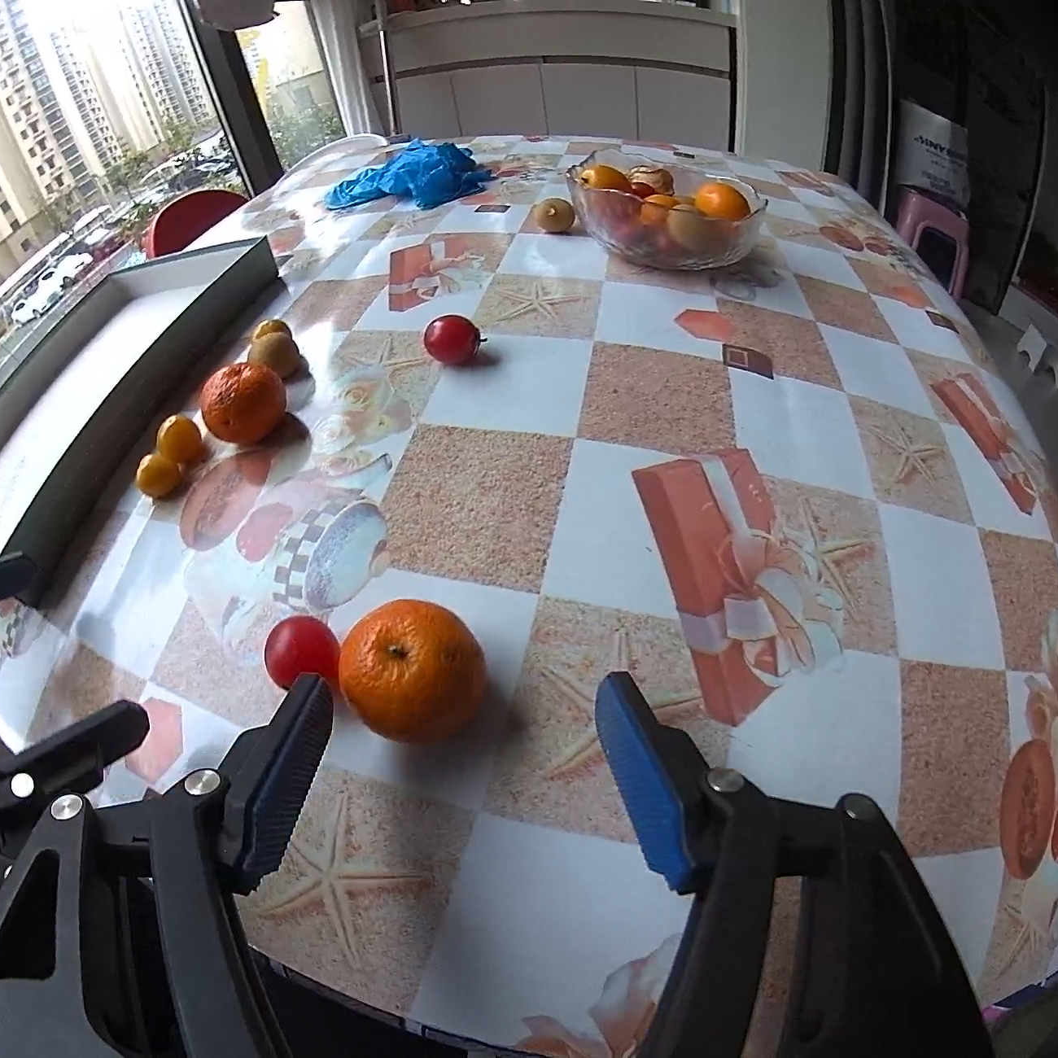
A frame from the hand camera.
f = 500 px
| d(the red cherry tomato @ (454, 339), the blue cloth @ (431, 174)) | 263mm |
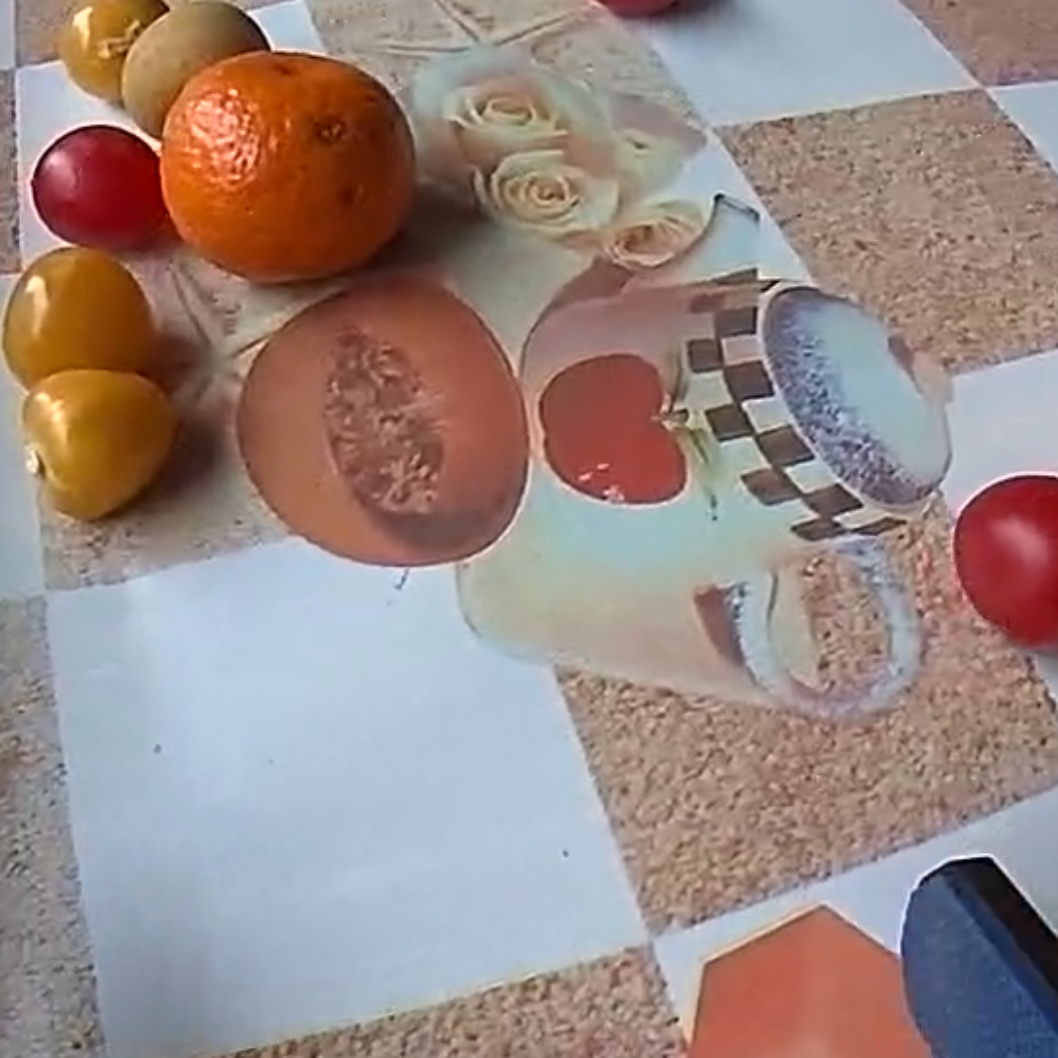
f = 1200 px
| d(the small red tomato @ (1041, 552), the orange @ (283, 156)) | 114mm |
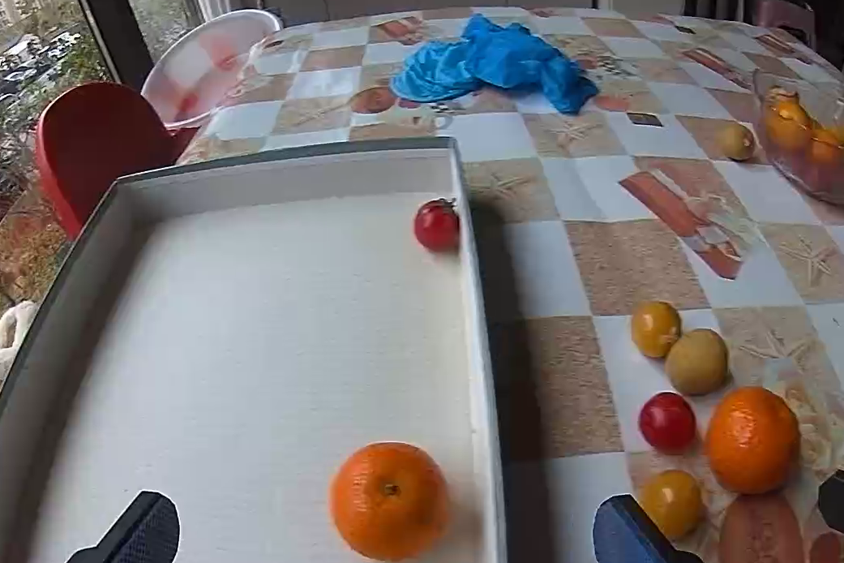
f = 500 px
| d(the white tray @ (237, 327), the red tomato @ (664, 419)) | 185mm |
